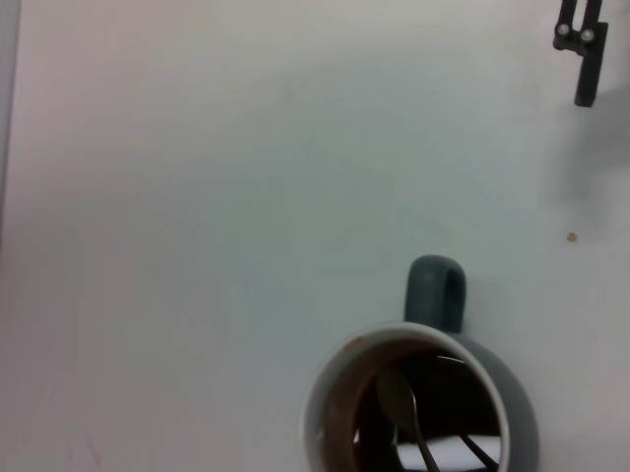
[request] How far from the camera would you say the point at (388, 278) is in millimetres? Roughly is fine.
[reply] 332 mm.
[request] Quick check: how far is the point at (202, 304) from the point at (306, 267) in millimetres? Roughly is fine.
[reply] 72 mm.
[request] Work out how far the point at (117, 410) is from the camera's viewpoint. Answer in millimetres. Roughly is fine.
[reply] 372 mm.
[request] Depth estimate for the point at (65, 144), please. Answer in millimetres. Roughly is fine.
[reply] 461 mm.
[request] Between the point at (306, 267) and the point at (149, 116), what's closest to the camera?
[reply] The point at (306, 267).
[request] From this vantage point, how far off is the point at (66, 53) in millimetres? Roughly is fine.
[reply] 493 mm.
